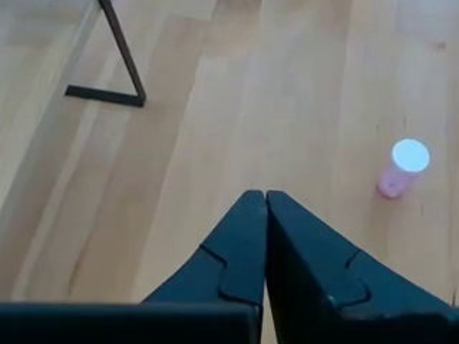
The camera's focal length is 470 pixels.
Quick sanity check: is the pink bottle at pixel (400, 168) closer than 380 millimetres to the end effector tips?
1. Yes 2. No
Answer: 1. Yes
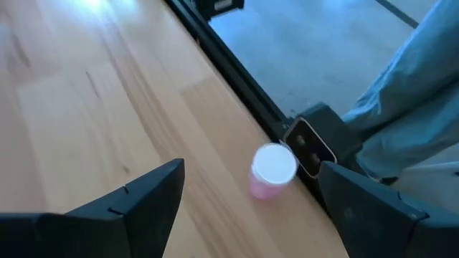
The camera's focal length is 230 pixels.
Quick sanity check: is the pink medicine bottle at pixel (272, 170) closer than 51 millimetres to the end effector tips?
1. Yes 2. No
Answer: 1. Yes
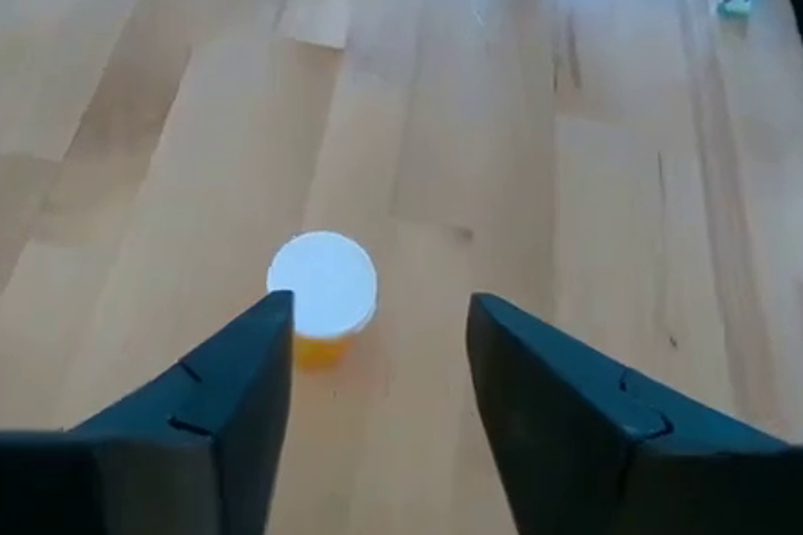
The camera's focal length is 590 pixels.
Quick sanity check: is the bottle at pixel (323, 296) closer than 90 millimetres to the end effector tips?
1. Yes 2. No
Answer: 2. No
